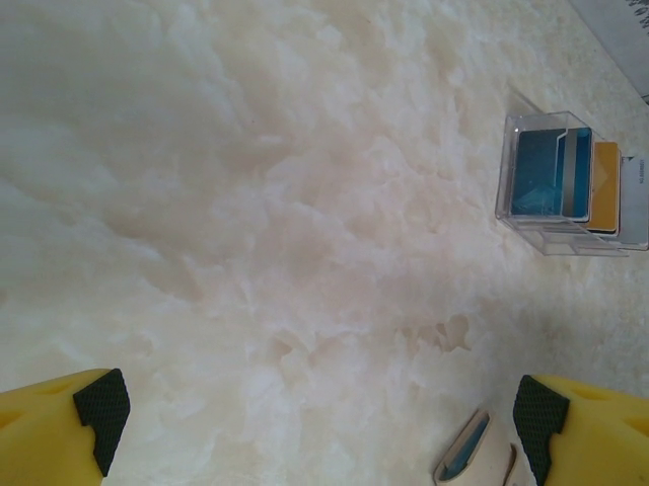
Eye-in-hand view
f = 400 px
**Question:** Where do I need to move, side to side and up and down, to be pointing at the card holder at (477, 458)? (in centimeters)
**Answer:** Right: 11.7 cm and down: 19.9 cm

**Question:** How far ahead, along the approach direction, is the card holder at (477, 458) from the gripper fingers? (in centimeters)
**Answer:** ~12.7 cm

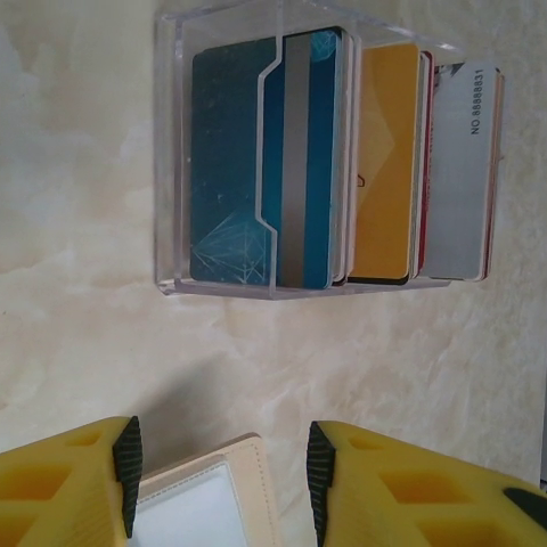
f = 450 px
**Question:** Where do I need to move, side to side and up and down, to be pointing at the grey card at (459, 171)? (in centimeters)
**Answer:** Right: 9.3 cm and up: 3.2 cm

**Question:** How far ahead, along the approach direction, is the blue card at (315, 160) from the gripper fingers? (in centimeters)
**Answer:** ~8.4 cm

